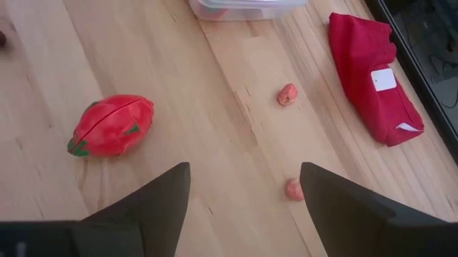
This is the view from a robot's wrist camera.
shift to point the jaws at the red cloth @ (363, 49): 0.20 m to the right; 0.05 m up.
the large red oval fruit @ (113, 126) side relative to gripper (left/right): Left.
the red cloth @ (363, 49) depth along approach from the gripper tips: 0.28 m.
